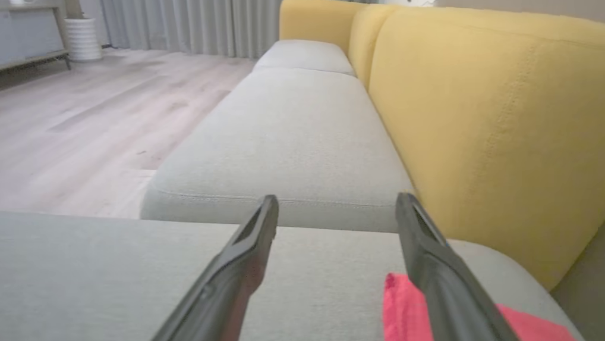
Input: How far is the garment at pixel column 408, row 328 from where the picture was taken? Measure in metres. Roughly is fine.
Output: 0.22
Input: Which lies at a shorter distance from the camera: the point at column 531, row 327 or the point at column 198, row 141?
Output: point at column 531, row 327
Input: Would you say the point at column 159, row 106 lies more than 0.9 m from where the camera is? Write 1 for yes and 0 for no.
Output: 1
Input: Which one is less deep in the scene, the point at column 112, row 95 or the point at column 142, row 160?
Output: point at column 142, row 160
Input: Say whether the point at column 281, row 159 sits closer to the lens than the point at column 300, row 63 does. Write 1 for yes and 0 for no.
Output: 1
